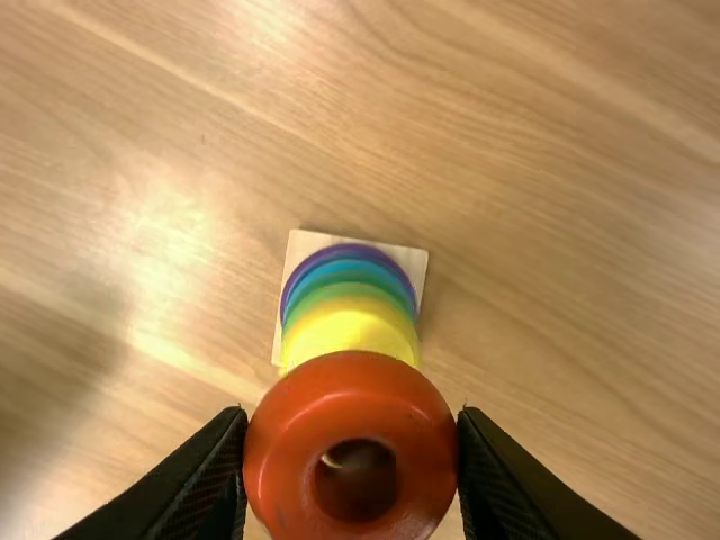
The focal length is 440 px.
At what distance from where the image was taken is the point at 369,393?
8.6 centimetres

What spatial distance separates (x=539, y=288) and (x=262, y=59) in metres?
0.226

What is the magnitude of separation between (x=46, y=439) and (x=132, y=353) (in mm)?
84

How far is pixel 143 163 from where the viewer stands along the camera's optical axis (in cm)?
26.7

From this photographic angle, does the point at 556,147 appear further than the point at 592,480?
No

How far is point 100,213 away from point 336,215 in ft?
0.483

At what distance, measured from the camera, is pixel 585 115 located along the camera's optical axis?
0.892 ft

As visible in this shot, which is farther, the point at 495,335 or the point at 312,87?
the point at 495,335

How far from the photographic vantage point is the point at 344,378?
8.7 cm

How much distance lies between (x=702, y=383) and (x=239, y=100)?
360 mm

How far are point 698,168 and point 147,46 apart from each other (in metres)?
0.353

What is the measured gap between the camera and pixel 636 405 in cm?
29.7

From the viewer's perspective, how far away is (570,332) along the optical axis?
11.39 inches

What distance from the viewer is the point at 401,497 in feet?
0.285

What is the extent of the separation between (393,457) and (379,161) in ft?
0.684

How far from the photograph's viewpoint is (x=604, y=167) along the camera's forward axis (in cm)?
27.6

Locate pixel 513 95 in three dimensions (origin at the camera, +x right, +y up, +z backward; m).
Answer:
(0.100, 0.110, -0.269)

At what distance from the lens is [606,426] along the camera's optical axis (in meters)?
0.299

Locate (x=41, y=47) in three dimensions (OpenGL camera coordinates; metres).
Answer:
(-0.185, 0.134, -0.257)

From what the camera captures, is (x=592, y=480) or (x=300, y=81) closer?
(x=300, y=81)

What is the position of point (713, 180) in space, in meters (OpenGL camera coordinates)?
(0.234, 0.059, -0.280)
